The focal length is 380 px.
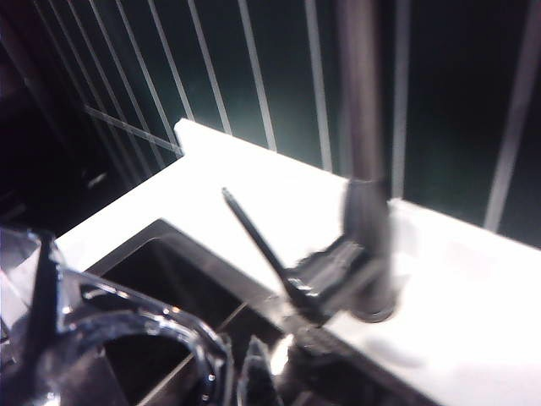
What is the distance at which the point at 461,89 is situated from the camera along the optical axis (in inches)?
9.93

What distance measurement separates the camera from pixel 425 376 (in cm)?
28.1

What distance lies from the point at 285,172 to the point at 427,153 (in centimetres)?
16.6

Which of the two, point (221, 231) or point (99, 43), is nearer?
point (221, 231)

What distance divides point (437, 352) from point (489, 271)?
7.8 cm

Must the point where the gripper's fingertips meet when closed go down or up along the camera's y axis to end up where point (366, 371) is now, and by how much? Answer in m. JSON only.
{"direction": "down", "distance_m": 0.088}

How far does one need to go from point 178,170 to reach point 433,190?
0.360m

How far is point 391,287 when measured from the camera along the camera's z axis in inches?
12.07

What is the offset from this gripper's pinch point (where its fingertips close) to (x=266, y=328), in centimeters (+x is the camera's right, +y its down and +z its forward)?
(0.1, 7.3, 23.8)

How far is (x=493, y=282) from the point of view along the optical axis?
1.032ft

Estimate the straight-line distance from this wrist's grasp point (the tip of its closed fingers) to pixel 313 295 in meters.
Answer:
0.154

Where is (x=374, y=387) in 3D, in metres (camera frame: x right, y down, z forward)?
(0.070, 0.132, 0.275)

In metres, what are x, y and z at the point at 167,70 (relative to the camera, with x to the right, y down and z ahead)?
(-0.138, -0.168, 0.495)

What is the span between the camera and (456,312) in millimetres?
314

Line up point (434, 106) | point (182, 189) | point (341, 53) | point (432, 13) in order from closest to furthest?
point (341, 53) < point (432, 13) < point (434, 106) < point (182, 189)

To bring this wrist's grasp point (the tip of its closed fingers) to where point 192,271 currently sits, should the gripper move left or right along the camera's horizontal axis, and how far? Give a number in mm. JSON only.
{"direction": "left", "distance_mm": 78}

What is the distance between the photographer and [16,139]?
33.08 inches

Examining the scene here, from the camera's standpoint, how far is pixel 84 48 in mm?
633

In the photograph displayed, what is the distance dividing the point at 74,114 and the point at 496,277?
0.891m

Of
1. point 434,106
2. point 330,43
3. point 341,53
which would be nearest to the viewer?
point 341,53

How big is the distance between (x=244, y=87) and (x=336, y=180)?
5.45 inches

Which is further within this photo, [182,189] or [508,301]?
[182,189]

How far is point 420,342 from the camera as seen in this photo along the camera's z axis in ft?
0.988

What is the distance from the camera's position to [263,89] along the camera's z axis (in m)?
0.388

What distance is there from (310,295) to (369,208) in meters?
0.068

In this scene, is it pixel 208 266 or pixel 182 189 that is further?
pixel 182 189

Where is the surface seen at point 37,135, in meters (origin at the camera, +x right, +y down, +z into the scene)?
(-0.532, -0.148, 0.865)
